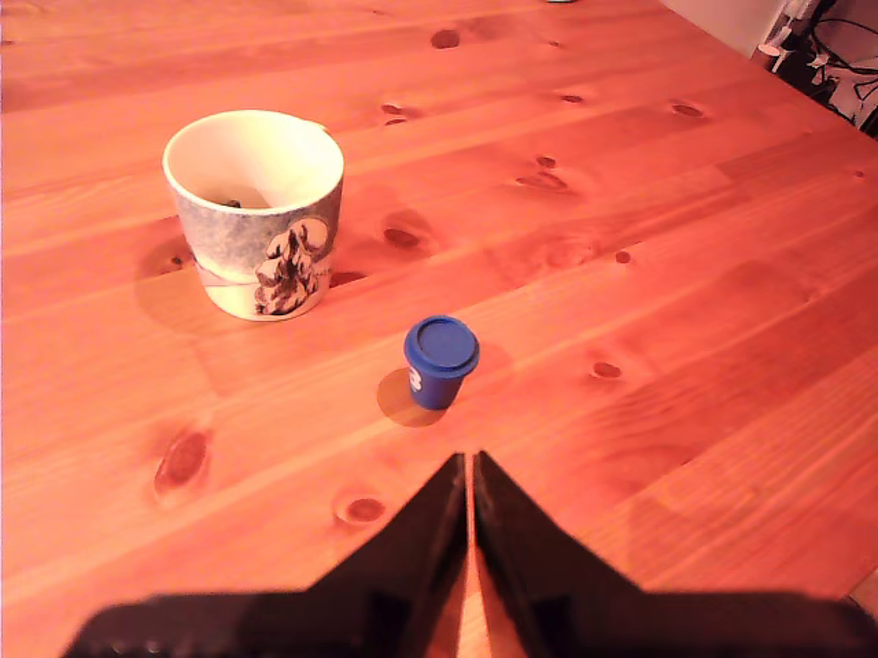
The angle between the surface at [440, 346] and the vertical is 89 degrees.
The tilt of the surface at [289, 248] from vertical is 5 degrees.
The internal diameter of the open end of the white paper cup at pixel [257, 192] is 7.7 centimetres.
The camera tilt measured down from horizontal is 49 degrees.
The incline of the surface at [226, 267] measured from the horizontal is 85 degrees.
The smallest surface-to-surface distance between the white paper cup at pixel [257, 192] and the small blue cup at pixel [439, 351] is 6.2 centimetres.
